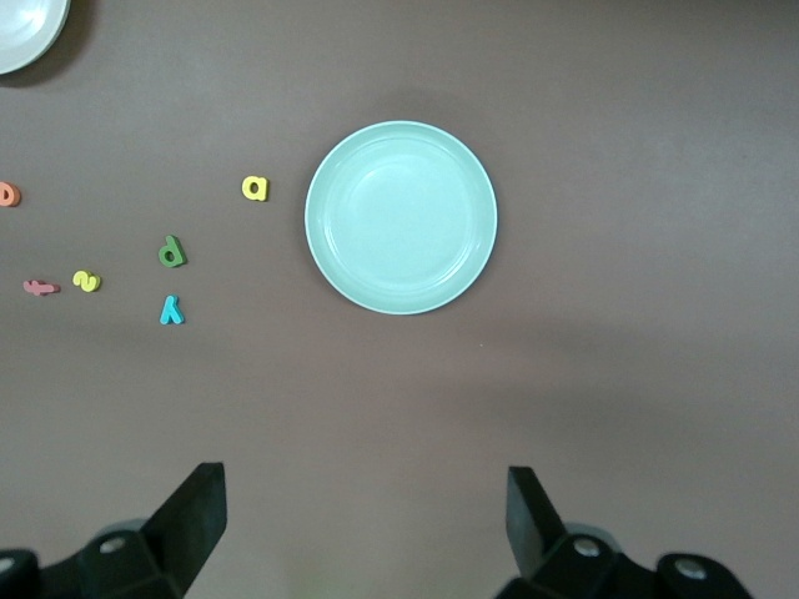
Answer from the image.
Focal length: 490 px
In this image, is the blue plate narrower than 5.2 inches? (yes/no)

No

From this vantage point, how far off is the blue plate?

~20.2 inches

